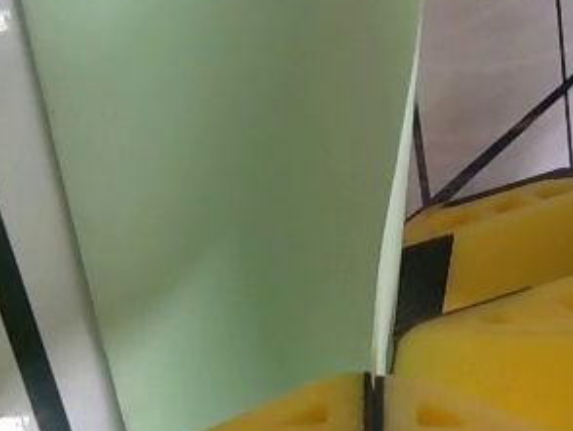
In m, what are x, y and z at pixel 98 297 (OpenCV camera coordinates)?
(-0.025, 0.011, 0.108)

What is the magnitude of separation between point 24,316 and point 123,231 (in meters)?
0.017

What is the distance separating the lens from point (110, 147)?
10.7 centimetres

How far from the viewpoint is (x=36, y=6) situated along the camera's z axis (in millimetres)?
96

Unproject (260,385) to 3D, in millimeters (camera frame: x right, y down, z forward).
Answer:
(-4, 25, 118)

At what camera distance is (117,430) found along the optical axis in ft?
0.374

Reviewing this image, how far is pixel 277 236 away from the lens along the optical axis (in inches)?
4.53

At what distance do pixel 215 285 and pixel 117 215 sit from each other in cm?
1.8

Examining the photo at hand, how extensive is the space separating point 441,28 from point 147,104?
3.59 inches

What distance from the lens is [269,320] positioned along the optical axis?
11.7 centimetres

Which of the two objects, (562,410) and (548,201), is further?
(548,201)

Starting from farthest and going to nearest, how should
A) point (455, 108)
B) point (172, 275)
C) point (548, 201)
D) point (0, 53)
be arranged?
point (455, 108)
point (548, 201)
point (172, 275)
point (0, 53)

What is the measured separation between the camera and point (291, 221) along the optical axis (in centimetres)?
11.4

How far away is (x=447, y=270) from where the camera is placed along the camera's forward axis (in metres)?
0.150

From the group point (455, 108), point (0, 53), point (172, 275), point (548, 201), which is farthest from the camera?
point (455, 108)

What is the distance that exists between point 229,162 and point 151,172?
0.011 meters

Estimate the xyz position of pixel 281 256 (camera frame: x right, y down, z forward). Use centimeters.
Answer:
(-0.1, 0.6, 11.5)

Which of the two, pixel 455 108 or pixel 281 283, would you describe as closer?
pixel 281 283

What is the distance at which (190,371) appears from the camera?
119mm

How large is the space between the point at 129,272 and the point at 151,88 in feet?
0.085

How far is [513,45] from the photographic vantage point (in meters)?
0.211

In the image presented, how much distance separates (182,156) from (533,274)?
0.081 m

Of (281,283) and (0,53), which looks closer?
(0,53)
